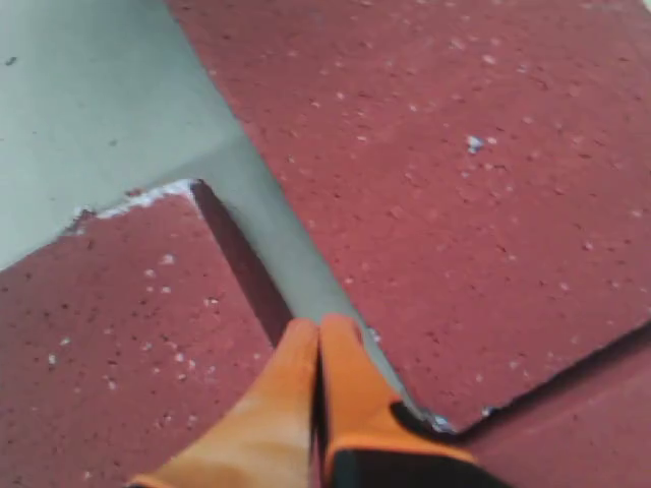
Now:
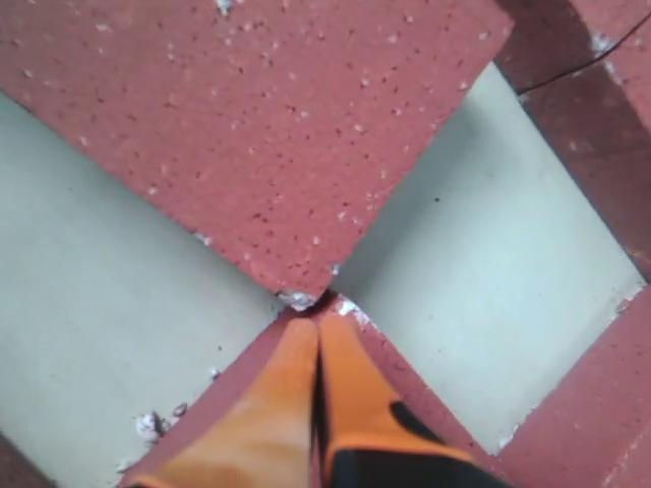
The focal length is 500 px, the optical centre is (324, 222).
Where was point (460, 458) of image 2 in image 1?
on the gripper
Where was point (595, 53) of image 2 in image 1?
out of view
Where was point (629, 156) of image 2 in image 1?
out of view
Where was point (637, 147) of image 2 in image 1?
out of view
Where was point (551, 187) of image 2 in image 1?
out of view
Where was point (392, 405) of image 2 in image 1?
on the gripper
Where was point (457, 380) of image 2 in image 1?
out of view
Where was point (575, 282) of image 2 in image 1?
out of view
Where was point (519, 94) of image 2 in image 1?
out of view
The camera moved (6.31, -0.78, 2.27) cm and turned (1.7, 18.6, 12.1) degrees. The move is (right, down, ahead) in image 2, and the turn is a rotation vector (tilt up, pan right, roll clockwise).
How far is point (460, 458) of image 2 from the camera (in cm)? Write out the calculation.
Match in image 1: it moves with the camera, so can't triangulate
Depth ≈ 6.6 cm
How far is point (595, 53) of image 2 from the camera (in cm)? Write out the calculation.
Match in image 1: out of view, so can't triangulate
Depth ≈ 17.5 cm
